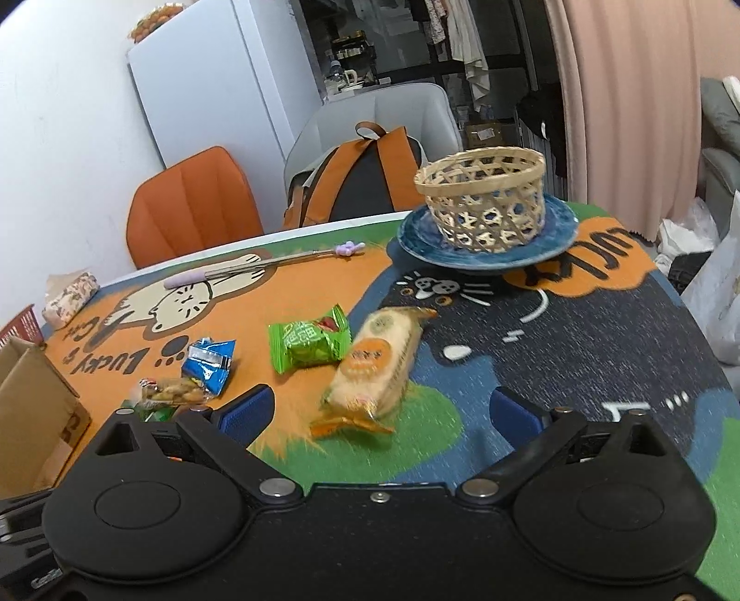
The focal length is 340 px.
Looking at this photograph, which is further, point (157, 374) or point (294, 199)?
point (294, 199)

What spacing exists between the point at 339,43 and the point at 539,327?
3.13 meters

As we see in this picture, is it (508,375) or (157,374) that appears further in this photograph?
(157,374)

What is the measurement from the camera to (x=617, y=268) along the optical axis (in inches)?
9.51

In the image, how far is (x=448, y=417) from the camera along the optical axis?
7.20 inches

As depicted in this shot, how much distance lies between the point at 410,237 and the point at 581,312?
0.16m

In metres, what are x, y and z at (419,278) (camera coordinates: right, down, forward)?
(0.034, -0.023, 0.299)

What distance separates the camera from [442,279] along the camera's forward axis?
290mm

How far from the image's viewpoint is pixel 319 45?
7.539 ft

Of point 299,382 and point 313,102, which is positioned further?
point 313,102

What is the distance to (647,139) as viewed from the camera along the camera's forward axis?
1.06m

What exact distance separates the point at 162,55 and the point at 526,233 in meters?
1.28

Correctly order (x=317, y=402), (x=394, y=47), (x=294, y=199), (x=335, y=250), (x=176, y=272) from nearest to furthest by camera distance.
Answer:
(x=317, y=402), (x=335, y=250), (x=176, y=272), (x=294, y=199), (x=394, y=47)

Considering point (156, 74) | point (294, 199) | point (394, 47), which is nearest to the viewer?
point (294, 199)

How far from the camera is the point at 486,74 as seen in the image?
1.91 metres

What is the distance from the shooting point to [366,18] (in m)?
2.32

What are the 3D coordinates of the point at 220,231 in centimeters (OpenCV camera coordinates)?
(-51.6, -23.6, 102.1)

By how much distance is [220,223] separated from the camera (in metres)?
1.01

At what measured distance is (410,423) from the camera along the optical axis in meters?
0.19

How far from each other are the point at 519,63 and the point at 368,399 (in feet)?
10.60

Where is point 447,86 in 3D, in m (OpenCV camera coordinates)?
(0.593, -1.938, 2.587)

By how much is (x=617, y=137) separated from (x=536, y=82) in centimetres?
166.9

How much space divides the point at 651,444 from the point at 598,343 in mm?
146
